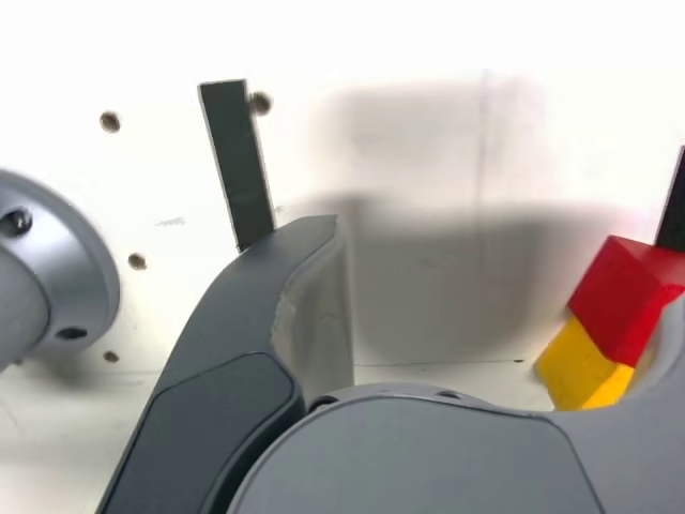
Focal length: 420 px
Check: the strip at (241,162) nearer than 300 millimetres to camera? Reply YES or NO.
YES.
Tell me the distance between the camera and pixel (126,268). Roughly is fine. Write numbers in words.
Two hundred seven millimetres.
Find how much deeper pixel (416,342) is than pixel (391,450) in this image. Roughly is fine. Write numbers in words.
One hundred sixty-six millimetres.
How much more depth does pixel (24,440) have than the red cube at (626,295)? Roughly is fine. Write numbers in words.
One hundred ten millimetres.
What's the 3D distance the red cube at (626,295) to the strip at (241,162)? Roughly is fine. Write numbers in words.
One hundred sixty-nine millimetres.
How far into the scene is pixel (72,191), counting from the camera? Roughly is fine. Write numbers in words.
One hundred eighty-eight millimetres.
Give the depth of pixel (545,295) relative to the camera. Roughly is fine. Write numbers in words.
Two hundred three millimetres.
Kindly provide the distance between pixel (545,295) and pixel (126,268). Roughly is fine. Write numbers in words.
Two hundred seven millimetres.
